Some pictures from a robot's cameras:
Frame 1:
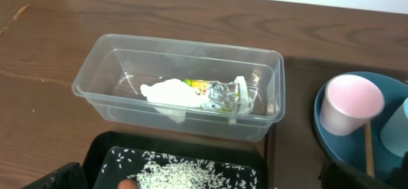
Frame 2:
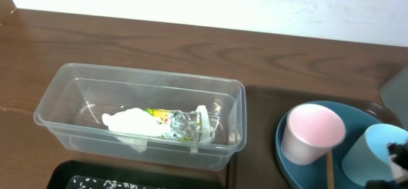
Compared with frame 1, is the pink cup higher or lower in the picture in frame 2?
lower
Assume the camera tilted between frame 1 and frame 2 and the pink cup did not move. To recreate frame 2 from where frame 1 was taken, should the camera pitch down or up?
up
